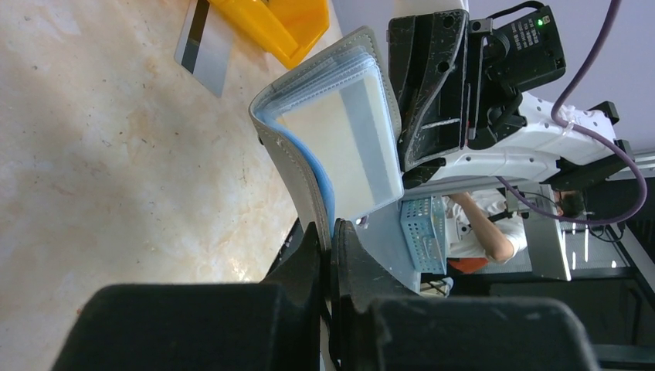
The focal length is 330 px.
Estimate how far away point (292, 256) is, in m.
0.103
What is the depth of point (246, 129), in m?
0.336
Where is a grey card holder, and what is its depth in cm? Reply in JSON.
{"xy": [307, 187], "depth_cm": 12.7}
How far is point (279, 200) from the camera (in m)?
0.375
